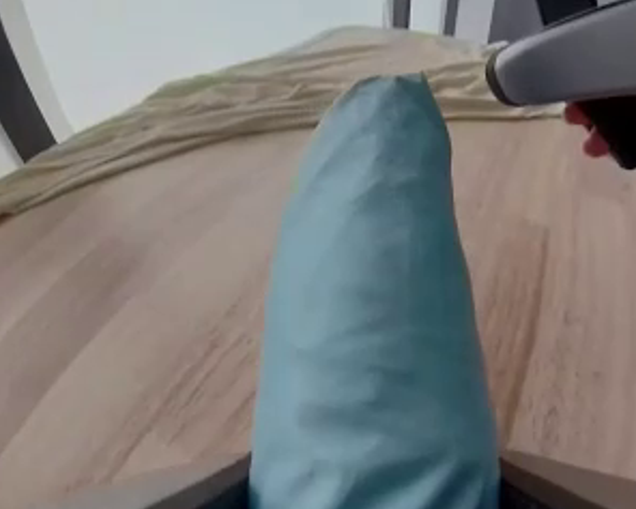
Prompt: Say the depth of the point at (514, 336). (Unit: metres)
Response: about 0.157 m

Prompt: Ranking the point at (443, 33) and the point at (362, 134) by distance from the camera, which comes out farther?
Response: the point at (443, 33)

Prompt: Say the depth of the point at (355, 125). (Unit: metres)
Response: about 0.113 m

